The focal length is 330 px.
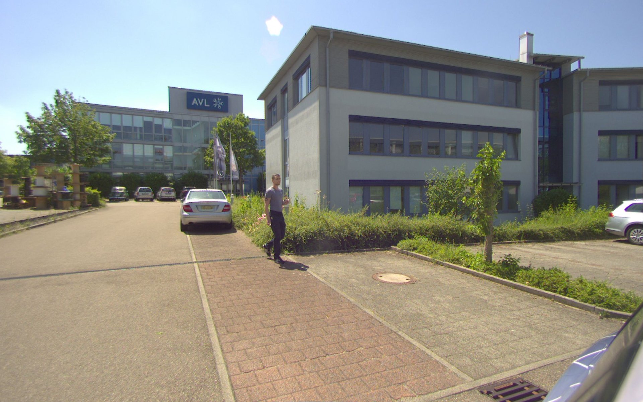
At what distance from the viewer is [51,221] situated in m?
14.4

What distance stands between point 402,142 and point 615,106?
1572 centimetres

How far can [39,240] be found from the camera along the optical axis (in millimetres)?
9461

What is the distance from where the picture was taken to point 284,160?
23547 mm

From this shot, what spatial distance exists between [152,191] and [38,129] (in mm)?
12367

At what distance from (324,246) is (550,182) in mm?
19923

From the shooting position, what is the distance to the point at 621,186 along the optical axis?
23224mm

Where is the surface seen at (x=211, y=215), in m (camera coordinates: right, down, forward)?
(-3.53, 0.58, 11.07)

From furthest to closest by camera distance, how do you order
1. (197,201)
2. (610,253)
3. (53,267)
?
(197,201) → (610,253) → (53,267)

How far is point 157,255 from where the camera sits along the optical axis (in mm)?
7206

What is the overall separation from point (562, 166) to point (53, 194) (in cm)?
3454

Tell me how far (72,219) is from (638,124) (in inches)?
1329

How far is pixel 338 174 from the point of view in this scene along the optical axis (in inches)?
659

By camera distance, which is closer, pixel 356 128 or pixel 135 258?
pixel 135 258

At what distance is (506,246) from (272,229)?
22.1 feet

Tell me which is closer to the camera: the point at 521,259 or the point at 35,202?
the point at 521,259

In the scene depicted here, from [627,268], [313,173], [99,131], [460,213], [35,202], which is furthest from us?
[99,131]

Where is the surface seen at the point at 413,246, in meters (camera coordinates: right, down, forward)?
(2.30, 1.14, 7.97)

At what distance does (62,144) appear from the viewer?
101ft

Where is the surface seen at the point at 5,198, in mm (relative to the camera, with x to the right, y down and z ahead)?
(-20095, 90, 21461)

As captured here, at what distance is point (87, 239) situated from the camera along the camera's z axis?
956cm

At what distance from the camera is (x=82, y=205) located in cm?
2261

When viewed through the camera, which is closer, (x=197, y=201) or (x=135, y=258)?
(x=135, y=258)
